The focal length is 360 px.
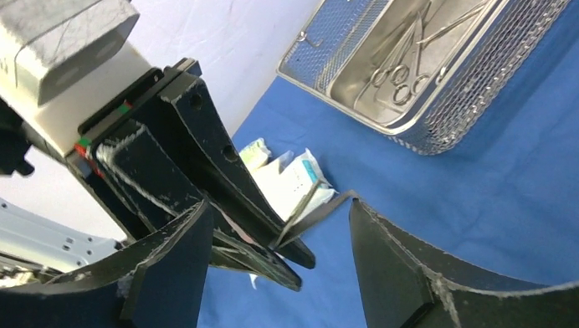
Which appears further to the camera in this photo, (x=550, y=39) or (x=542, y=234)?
(x=550, y=39)

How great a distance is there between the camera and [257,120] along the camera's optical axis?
2.391 ft

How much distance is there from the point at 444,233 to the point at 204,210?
0.781 feet

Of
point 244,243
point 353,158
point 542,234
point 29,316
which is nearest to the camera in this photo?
point 29,316

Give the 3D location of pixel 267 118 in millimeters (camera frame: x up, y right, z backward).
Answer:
(87, -43, -694)

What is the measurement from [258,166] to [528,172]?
15.08 inches

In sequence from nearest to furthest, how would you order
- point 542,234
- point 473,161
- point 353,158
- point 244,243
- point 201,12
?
point 244,243 → point 542,234 → point 473,161 → point 353,158 → point 201,12

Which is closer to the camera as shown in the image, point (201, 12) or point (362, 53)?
point (362, 53)

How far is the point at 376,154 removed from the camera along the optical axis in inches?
16.12

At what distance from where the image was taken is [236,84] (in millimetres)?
817

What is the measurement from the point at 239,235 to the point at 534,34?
0.988 feet

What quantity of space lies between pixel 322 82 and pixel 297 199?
246mm

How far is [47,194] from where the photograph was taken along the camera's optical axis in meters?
0.777

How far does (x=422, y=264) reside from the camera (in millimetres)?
81

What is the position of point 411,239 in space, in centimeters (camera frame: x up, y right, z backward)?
(-2.1, 3.4, -10.0)

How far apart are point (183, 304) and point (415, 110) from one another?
0.939 ft

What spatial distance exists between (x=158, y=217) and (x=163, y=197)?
0.023m

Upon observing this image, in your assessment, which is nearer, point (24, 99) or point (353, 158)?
point (24, 99)

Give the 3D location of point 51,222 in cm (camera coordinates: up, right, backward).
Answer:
(-7.6, -31.1, -46.3)

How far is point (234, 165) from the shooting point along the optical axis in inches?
7.53

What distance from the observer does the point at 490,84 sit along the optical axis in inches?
12.33

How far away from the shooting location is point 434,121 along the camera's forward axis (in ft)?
1.003

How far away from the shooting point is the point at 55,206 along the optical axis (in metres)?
0.792
